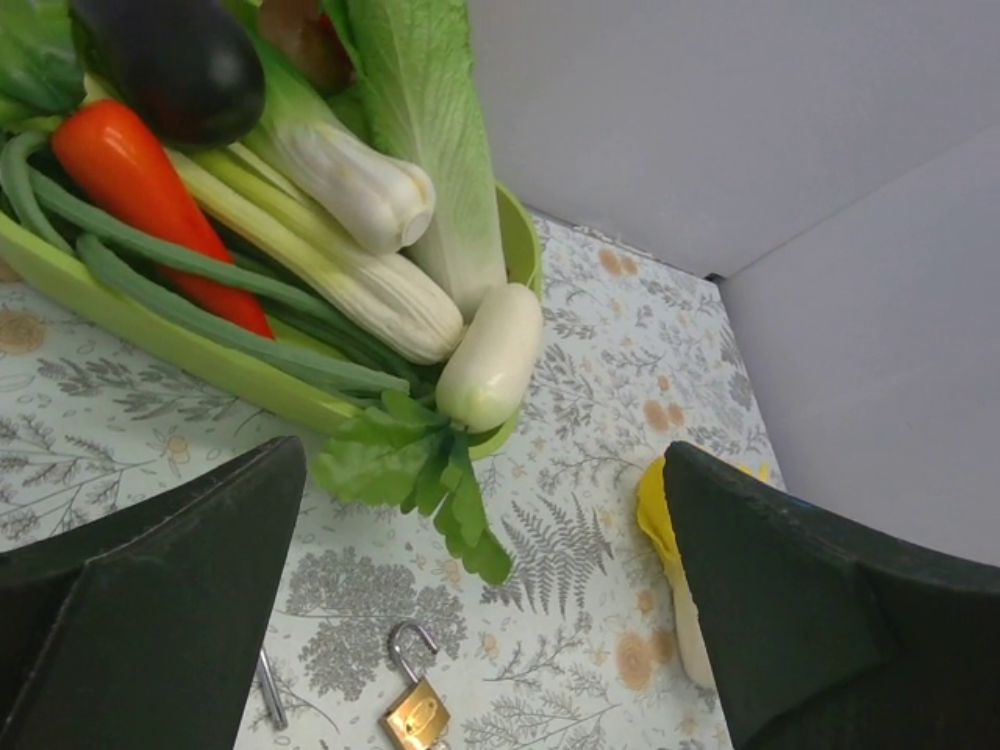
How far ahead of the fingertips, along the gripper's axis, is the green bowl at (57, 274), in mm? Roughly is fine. Only counting the approach direction, the green bowl at (57, 274) is forward of the fingertip plane by 146mm.
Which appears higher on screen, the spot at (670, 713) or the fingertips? In the photo, the fingertips appear higher than the spot at (670, 713).
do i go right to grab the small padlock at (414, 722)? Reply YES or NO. NO
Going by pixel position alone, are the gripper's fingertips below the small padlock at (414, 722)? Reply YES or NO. NO.
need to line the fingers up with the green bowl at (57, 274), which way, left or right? With the gripper as reference, the green bowl at (57, 274) sits to the left.
